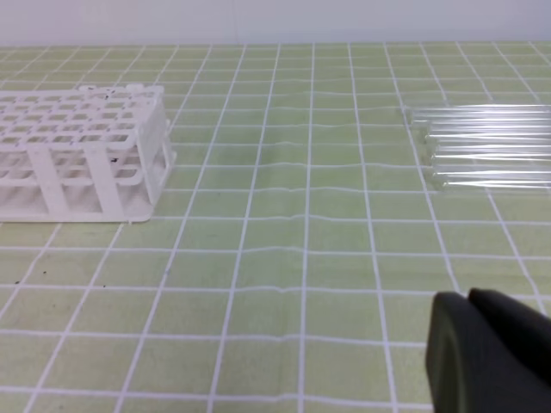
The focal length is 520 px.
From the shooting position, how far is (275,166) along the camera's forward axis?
46.0 cm

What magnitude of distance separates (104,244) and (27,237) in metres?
0.060

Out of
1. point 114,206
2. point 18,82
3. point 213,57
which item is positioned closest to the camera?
point 114,206

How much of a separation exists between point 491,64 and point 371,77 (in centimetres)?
15.5

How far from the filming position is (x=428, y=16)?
28.53 inches

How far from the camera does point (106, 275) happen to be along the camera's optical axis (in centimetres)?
35.1

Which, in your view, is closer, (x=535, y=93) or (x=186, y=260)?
(x=186, y=260)

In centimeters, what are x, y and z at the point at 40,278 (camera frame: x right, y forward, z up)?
(-15.0, 35.2, -3.8)

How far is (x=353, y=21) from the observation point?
2.408 feet

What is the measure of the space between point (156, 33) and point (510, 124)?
497mm

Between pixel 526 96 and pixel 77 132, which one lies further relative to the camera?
pixel 526 96

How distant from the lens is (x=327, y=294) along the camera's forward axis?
0.327m

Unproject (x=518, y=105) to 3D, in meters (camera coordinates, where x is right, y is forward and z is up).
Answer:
(0.259, 0.543, 0.119)

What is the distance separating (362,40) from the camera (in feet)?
2.445

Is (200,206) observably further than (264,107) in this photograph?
No

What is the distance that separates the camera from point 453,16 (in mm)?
723

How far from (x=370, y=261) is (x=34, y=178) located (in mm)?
248

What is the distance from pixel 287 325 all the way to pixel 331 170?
182 millimetres

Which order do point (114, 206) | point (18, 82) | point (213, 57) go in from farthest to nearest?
point (213, 57), point (18, 82), point (114, 206)

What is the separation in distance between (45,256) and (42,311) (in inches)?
2.16

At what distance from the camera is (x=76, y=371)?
0.289m

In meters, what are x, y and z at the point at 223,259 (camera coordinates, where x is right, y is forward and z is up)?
(-0.030, 0.359, -0.026)

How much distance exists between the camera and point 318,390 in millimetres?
272
